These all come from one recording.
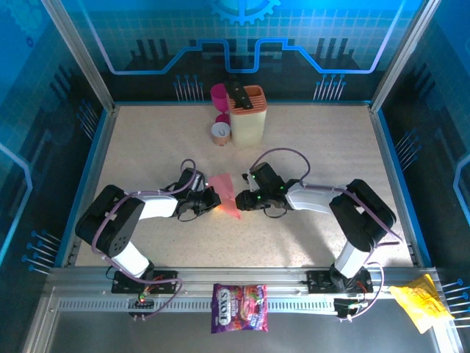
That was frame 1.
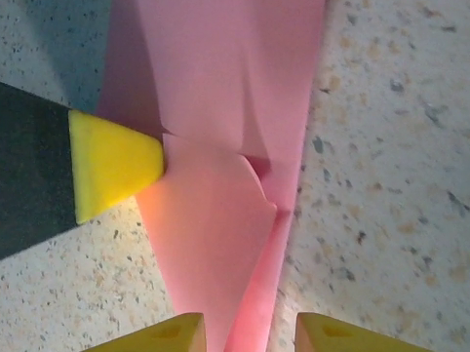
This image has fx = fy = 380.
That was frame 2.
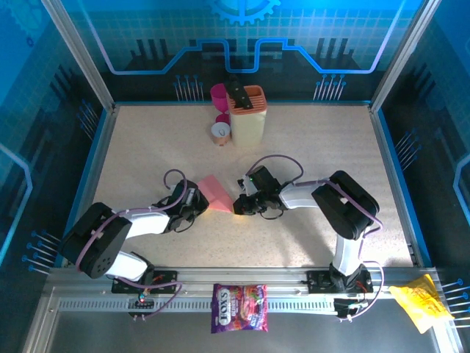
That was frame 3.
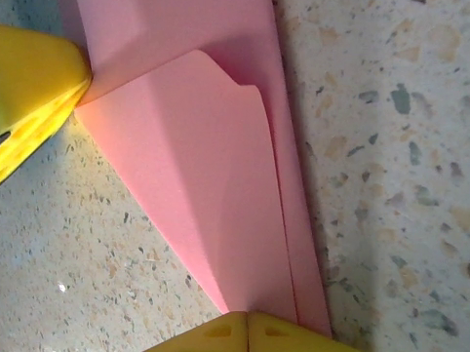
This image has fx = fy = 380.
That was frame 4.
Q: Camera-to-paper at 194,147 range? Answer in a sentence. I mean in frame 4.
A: The estimated depth of the paper at 194,147 from the camera is 9.7 cm.
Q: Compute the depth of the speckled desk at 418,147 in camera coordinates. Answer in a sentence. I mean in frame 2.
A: The depth of the speckled desk at 418,147 is 9.8 cm.
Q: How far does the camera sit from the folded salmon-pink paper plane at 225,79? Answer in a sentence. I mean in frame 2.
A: The camera sees the folded salmon-pink paper plane at 225,79 at a depth of 13.3 cm.
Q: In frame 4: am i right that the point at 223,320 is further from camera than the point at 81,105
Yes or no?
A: No
